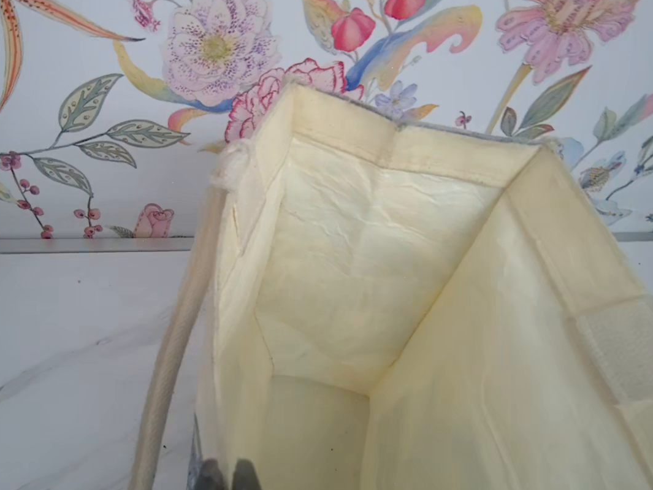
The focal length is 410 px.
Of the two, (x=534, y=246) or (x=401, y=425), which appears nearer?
(x=534, y=246)

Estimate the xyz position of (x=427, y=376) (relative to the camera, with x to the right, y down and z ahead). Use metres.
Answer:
(0.068, 0.088, 0.319)

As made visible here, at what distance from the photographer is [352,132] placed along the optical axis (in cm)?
24.1

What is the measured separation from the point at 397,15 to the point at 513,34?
137 millimetres

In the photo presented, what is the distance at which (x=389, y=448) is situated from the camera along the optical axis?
1.121ft

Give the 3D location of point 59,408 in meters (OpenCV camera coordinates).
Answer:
(-0.255, 0.148, 0.347)

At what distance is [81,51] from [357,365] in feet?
1.20

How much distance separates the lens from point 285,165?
243mm

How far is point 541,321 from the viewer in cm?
23.9

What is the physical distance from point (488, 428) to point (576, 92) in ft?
1.50

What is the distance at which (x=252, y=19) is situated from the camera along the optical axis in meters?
0.38

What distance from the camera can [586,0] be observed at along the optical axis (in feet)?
1.61

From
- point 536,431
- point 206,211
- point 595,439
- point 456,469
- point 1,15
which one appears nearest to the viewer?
point 206,211

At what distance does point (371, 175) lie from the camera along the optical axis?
0.838ft

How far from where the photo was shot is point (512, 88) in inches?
21.33

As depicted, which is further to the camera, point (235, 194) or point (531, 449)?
point (531, 449)

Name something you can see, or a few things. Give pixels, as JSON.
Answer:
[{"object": "handle", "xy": [156, 405]}]

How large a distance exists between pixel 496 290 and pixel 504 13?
1.063ft
